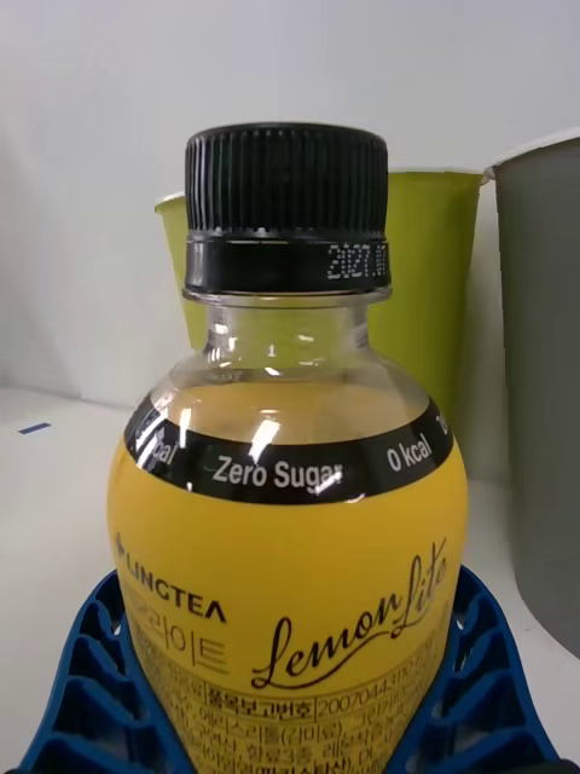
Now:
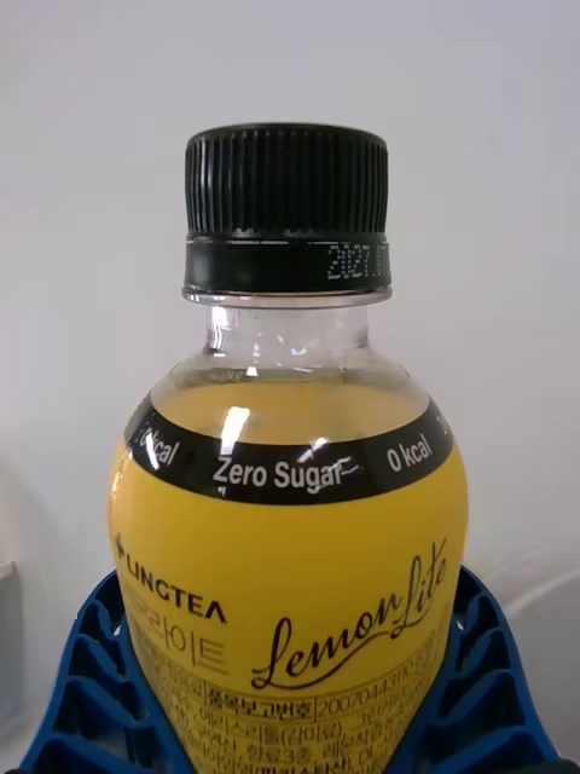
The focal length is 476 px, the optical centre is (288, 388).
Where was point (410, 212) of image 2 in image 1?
out of view
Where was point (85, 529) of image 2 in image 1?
[62, 178]
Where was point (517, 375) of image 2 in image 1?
out of view
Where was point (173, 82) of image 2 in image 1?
out of view
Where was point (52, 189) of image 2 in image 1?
out of view
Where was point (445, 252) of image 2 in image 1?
out of view
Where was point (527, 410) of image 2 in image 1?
out of view
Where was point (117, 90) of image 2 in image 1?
out of view
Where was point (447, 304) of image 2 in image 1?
out of view
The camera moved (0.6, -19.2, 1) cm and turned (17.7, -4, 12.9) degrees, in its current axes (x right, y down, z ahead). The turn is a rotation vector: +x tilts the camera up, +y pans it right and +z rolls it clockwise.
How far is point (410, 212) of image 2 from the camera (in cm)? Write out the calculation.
In image 1: out of view, so can't triangulate
Estimated depth ≈ 31.7 cm
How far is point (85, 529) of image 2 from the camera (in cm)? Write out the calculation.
In image 1: (62, 178)
Lens distortion: small
Without the rotation = (62, 178) rotated by (-17.7, 4, -12.9) degrees = (93, 385)
Parallax in y = 385 − 529 = -144 px
Pixels from centre = 385 − 388 = -3 px
Depth = (focal length × move down − pixels from centre × move ahead) / parallax = (476 × (-19.2) − (-3) × 1) / (-144) = (-9139.2 − (-3)) / (-144) = -9136.2 / (-144) = 63.4 cm
